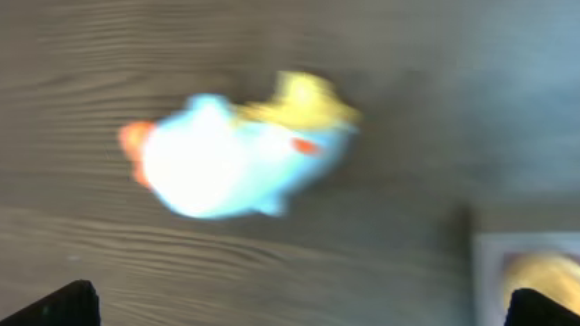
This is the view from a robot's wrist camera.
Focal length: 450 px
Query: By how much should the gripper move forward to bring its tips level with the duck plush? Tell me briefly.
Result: The approach depth from the fingertips to the duck plush is about 6.8in.
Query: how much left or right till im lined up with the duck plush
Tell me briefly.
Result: To line the gripper up with the duck plush, it needs to move 1.9in left.
